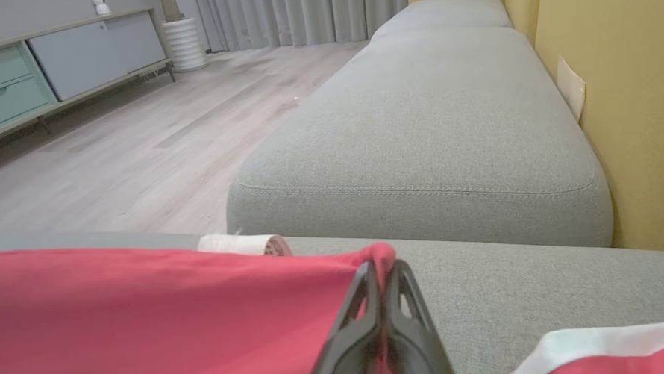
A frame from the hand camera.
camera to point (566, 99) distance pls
Around 73.6cm

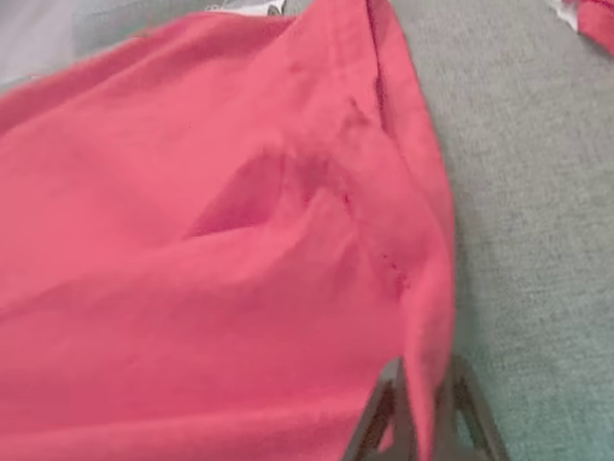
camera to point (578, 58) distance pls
Around 18.9cm

